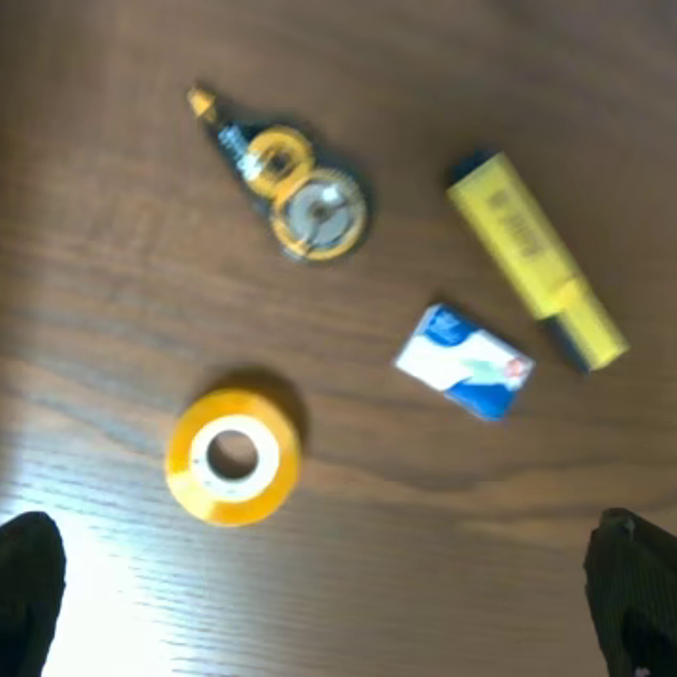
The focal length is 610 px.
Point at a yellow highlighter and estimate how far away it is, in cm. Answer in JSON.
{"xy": [533, 262], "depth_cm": 27.5}
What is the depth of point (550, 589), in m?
0.294
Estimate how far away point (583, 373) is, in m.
0.294
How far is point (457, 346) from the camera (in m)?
0.268
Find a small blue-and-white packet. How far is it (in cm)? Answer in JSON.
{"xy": [467, 362], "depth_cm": 26.9}
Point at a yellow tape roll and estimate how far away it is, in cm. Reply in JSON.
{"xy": [230, 457], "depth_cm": 27.2}
